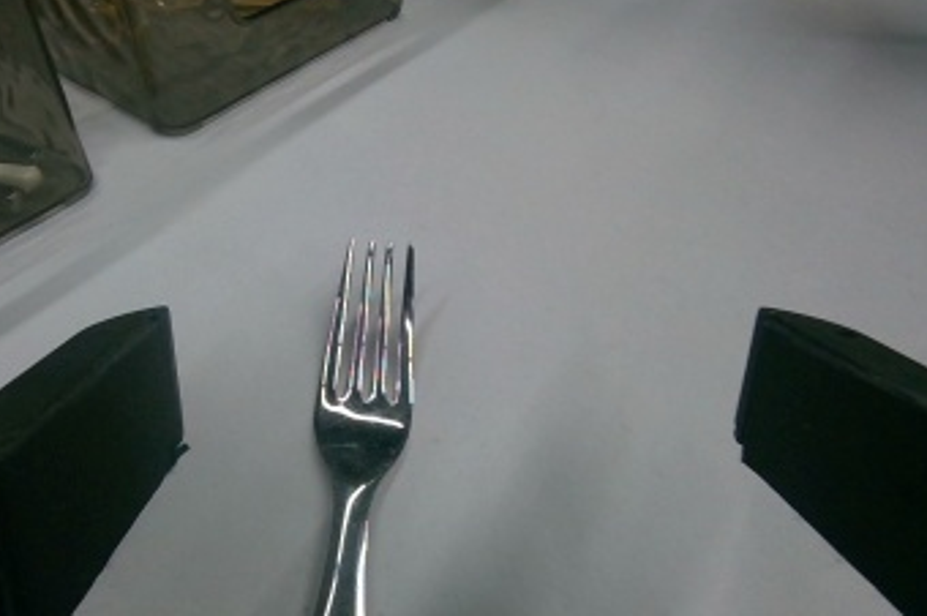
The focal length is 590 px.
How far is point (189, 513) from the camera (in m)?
0.132
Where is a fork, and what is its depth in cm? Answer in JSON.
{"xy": [361, 410], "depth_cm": 15.2}
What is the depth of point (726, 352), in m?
0.176
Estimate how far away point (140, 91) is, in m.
0.211
